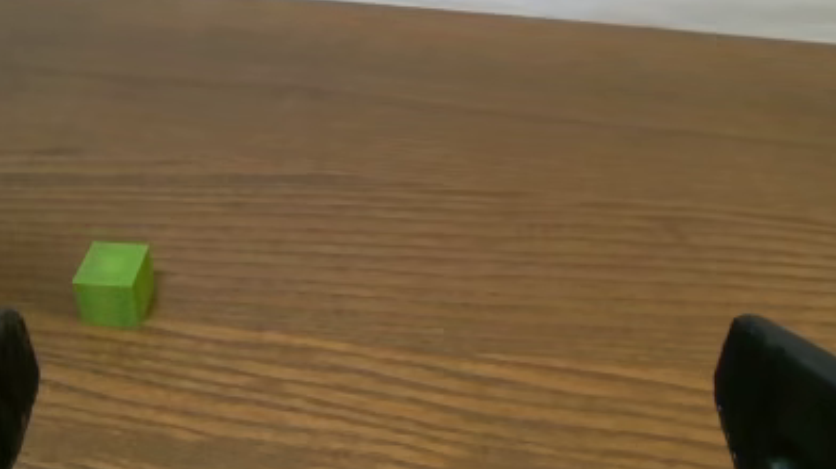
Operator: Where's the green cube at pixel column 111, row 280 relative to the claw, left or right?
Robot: Left, I think.
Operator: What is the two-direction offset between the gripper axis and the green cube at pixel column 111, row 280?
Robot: Shift 0.118 metres to the left and 0.126 metres down.
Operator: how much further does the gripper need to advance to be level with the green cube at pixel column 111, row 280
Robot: Something like 0.164 metres.
